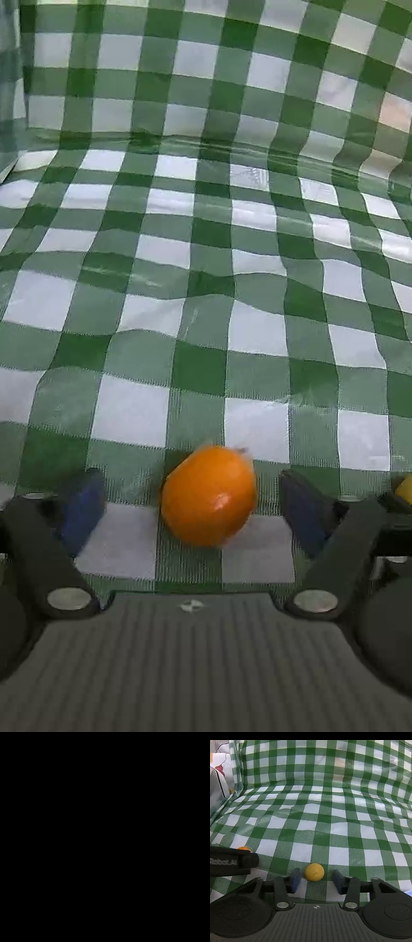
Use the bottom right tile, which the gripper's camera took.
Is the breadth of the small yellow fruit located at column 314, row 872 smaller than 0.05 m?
yes
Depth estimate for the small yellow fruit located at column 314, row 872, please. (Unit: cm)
15.5
